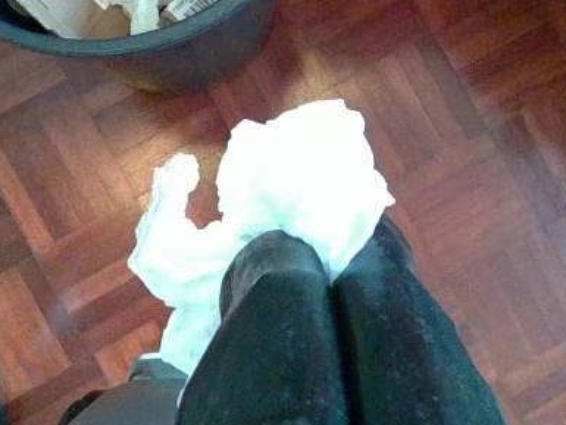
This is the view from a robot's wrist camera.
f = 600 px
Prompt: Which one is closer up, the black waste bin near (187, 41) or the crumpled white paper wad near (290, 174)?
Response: crumpled white paper wad

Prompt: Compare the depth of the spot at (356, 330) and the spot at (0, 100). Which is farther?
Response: spot at (0, 100)

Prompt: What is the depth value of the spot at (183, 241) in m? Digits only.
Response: 0.102

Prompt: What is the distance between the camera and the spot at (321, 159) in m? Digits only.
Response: 0.090

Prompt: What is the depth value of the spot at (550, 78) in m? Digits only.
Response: 0.645

